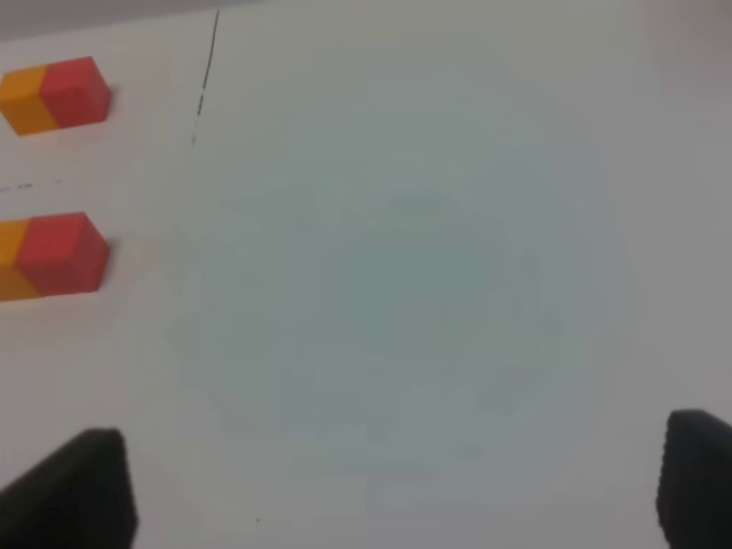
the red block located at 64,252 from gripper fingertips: 39.8 centimetres.
